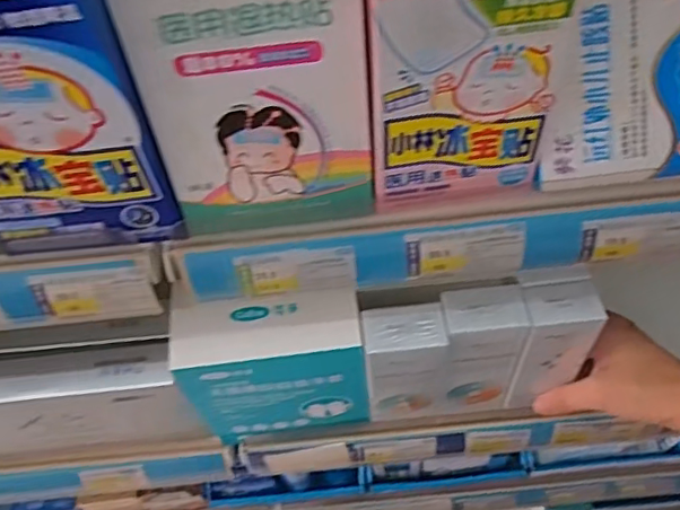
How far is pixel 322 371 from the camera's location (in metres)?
0.42

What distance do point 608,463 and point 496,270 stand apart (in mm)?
407

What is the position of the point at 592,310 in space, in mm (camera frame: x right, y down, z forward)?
(155, 34, 394)

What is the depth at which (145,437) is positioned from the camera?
47.7 cm

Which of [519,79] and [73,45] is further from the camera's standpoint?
[519,79]

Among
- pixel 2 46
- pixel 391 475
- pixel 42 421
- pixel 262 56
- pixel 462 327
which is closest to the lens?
pixel 2 46

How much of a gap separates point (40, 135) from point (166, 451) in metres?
0.30

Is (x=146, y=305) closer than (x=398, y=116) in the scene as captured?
No

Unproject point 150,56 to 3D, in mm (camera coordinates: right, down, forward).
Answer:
(-80, -84, 272)

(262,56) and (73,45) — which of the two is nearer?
(73,45)

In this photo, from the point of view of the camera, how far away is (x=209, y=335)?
0.41m

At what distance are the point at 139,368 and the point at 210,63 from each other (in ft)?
0.75

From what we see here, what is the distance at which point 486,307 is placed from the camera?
0.40 metres

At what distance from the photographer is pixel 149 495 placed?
642 millimetres

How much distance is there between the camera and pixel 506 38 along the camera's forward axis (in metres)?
0.27

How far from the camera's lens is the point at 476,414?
497mm

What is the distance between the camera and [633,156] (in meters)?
0.34

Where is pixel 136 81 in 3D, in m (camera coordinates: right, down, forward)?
(-0.089, -0.076, 0.280)

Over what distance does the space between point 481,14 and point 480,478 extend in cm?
54.1

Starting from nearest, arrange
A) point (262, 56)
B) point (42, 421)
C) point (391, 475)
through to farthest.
point (262, 56)
point (42, 421)
point (391, 475)

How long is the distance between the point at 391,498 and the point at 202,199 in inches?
18.63

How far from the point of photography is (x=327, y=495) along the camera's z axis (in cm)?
67.9

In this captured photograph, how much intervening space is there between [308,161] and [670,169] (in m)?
0.19
